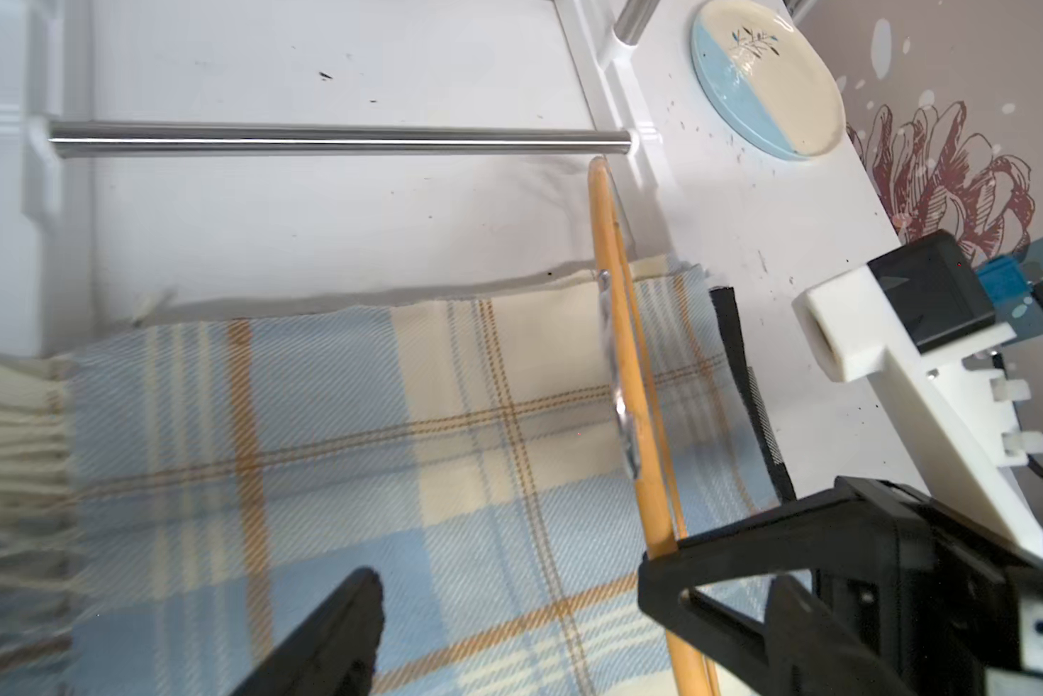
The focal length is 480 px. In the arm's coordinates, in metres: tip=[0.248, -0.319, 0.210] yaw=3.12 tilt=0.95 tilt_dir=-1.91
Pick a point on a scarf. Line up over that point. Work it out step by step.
Scarf: pixel (347, 422)
Where the gripper would land: (445, 565)
Gap right in the image ≈ -0.055 m
Gap up in the image ≈ 0.063 m
Image right, in the arm's axes = (cos(yaw), sin(yaw)) = (cos(3.12), sin(3.12)) = (-1.000, 0.022)
Image up, in the arm's axes = (-sin(yaw), cos(yaw)) = (-0.022, -1.000)
Move = gap right * image right + gap up * image up = -0.055 * (-1.000, 0.022) + 0.063 * (-0.022, -1.000) = (0.054, -0.064) m
New position = tip + move = (0.248, -0.319) + (0.054, -0.064) = (0.302, -0.383) m
Length of the move = sqrt(0.054^2 + (-0.064)^2) = 0.084 m
Lined up already (within 0.02 m)? 0.084 >= 0.02, so no
